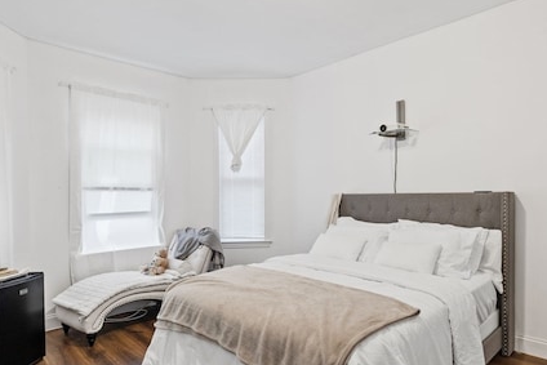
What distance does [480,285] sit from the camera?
8.15ft

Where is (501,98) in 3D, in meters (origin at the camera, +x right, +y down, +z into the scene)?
(1.91, -0.70, 2.98)

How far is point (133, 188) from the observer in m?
4.26

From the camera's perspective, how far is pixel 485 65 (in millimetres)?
3066

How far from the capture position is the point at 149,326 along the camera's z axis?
3637mm

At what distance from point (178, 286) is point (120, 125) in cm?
242

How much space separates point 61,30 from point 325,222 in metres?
3.34

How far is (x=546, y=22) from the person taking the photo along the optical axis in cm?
274

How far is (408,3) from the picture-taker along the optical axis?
2.93 meters

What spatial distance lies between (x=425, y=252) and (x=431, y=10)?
202 centimetres

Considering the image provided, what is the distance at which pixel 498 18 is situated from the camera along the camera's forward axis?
2983 millimetres

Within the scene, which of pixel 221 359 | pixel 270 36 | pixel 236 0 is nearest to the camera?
pixel 221 359

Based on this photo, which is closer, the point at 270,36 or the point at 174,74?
the point at 270,36

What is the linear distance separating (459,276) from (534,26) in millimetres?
2044

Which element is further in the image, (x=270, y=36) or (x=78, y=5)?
(x=270, y=36)

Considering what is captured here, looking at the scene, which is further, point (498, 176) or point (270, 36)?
point (270, 36)

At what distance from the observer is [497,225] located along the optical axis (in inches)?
112

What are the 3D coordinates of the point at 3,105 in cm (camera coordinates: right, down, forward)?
(-236, -67, 326)

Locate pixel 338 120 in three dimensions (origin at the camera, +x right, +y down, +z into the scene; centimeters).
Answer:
(77, -73, 426)

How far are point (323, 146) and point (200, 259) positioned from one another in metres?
1.96

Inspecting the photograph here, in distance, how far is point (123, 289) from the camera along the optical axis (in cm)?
332

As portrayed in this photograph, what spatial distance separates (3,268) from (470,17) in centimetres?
439

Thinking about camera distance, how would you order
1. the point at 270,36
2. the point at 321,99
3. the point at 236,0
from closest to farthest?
the point at 236,0
the point at 270,36
the point at 321,99
